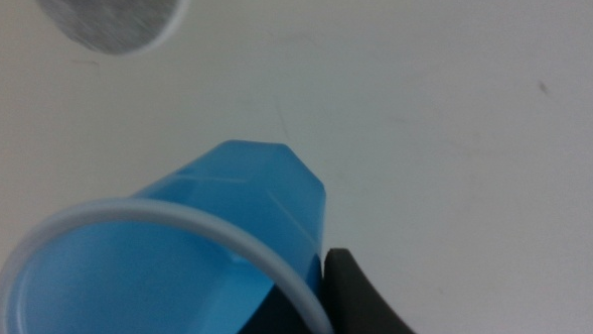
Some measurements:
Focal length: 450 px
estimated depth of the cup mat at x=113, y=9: 25.5 centimeters.
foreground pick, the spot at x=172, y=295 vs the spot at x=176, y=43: The spot at x=172, y=295.
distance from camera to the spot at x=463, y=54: 22.7 centimeters.
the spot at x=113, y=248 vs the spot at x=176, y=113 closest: The spot at x=113, y=248.
